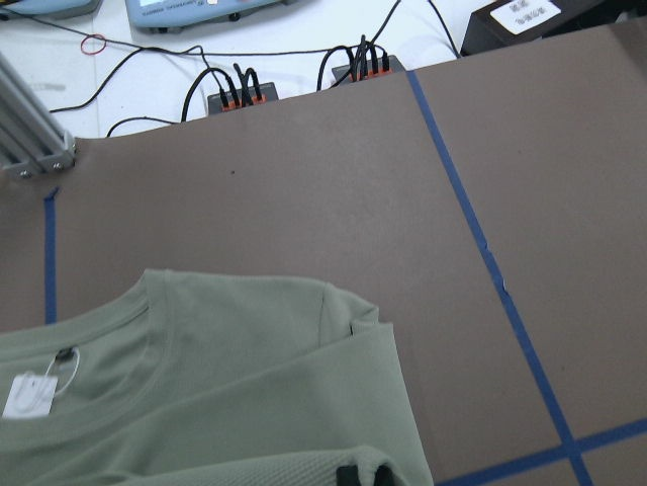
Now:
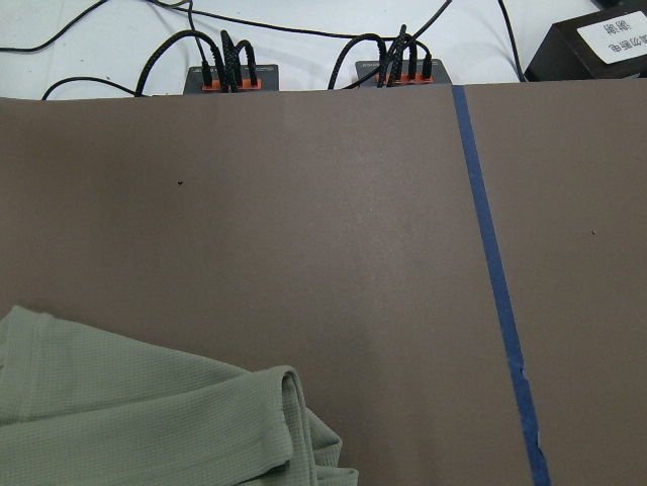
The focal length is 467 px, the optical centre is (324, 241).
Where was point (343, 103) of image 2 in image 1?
[332, 98]
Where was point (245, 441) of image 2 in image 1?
[317, 320]
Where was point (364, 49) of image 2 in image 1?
[336, 57]
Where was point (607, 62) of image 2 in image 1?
[515, 33]
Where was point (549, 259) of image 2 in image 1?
[492, 173]
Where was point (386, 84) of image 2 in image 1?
[358, 80]
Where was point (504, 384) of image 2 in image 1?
[476, 255]
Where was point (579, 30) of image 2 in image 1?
[492, 13]
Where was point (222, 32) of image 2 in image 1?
[234, 65]
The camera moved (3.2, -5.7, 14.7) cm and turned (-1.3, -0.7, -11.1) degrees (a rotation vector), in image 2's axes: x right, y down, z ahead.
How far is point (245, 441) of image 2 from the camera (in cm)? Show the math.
Same point in image 1: (317, 320)
Lens distortion: small
With the camera's turn undone = (317, 320) rotated by (1.3, 0.7, 11.1) degrees = (309, 307)
Parallax in y = 307 − 441 = -134 px
Pixels from centre = 307 − 241 = 66 px
Depth = (focal length × move down − pixels from centre × move ahead) / parallax = (467 × (-5.7) − 66 × 14.7) / (-134) = (-2661.9 − 970.2) / (-134) = -3632.1 / (-134) = 27.1 cm
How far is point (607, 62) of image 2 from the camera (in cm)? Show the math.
Same point in image 1: (515, 33)
Lens distortion: small
With the camera's turn undone = (515, 33) rotated by (1.3, 0.7, 11.1) degrees = (562, 61)
Parallax in x = 562 − 607 = -45 px
Pixels from centre = 562 − 324 = 238 px
Depth = (focal length × move right − pixels from centre × move ahead) / parallax = (467 × 3.2 − 238 × 14.7) / (-45) = (1494.4 − 3498.6) / (-45) = -2004.2 / (-45) = 44.5 cm
